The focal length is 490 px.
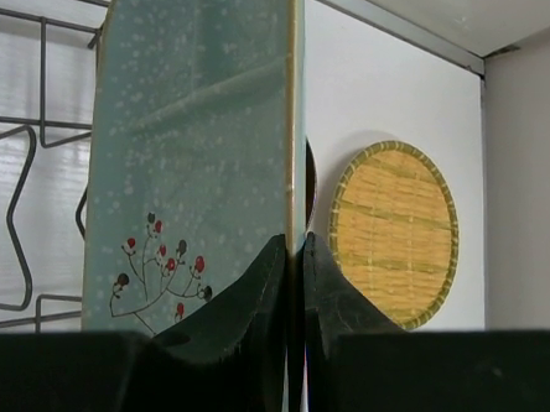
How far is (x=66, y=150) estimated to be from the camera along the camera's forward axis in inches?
12.14

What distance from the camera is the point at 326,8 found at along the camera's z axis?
0.442 meters

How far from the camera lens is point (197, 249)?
190 millimetres

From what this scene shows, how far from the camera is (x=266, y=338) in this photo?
0.078 m

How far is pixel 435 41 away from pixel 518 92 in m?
0.138

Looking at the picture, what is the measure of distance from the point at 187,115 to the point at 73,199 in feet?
0.483

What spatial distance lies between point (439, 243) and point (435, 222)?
2.2 cm

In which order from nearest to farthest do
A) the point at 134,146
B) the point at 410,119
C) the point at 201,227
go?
the point at 201,227 < the point at 134,146 < the point at 410,119

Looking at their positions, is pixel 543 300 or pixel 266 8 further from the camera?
pixel 543 300

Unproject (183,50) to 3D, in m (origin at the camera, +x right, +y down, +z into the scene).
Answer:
(-0.036, -0.063, 0.198)

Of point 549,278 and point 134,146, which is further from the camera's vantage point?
point 549,278

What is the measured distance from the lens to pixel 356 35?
0.462 meters

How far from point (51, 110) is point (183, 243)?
164mm

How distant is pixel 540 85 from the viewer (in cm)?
57.2

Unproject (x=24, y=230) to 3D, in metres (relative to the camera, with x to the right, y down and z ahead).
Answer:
(-0.144, 0.014, 0.293)

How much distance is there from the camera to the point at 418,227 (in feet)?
1.570

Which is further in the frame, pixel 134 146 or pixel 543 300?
pixel 543 300

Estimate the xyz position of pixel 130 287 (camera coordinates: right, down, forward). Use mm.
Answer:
(-60, 34, 212)

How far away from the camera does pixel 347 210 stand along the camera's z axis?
0.421 m

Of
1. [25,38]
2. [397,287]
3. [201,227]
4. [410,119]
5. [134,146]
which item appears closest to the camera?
[201,227]

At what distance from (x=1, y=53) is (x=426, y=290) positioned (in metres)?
0.396

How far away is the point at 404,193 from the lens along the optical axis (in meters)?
0.471

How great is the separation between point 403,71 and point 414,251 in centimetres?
18.9
